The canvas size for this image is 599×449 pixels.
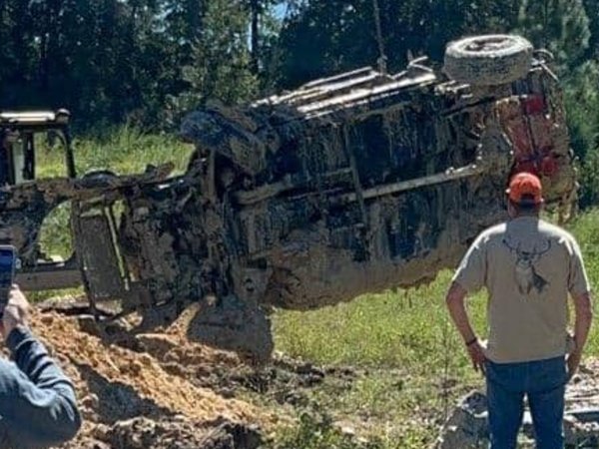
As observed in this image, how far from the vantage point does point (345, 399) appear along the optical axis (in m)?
12.1

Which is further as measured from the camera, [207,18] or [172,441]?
[207,18]

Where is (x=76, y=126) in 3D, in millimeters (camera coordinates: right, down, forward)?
(-6521, -2874, 46960)

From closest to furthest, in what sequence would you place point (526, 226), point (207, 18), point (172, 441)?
point (526, 226), point (172, 441), point (207, 18)

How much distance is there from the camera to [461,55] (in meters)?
12.7

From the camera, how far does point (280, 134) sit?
1205 centimetres

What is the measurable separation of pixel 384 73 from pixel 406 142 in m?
0.71

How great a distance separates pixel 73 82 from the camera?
166 feet

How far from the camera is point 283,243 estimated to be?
12034 mm

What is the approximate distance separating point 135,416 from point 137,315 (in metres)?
2.04

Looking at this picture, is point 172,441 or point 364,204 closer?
point 172,441

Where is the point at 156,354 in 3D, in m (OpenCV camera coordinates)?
(-1.09, 0.99, 12.19)

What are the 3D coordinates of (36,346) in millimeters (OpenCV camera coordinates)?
(-710, 330, 4337)

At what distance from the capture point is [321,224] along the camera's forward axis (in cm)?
1225

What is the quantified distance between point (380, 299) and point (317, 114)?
626 centimetres

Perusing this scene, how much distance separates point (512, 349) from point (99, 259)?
17.5 ft

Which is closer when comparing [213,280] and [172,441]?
[172,441]

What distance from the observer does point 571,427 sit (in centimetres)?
867

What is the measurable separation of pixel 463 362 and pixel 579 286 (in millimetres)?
5840

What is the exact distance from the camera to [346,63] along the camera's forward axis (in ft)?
163

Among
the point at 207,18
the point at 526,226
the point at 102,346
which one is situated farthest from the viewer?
the point at 207,18

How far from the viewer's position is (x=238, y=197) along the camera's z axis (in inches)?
469

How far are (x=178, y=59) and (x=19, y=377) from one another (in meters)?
48.0
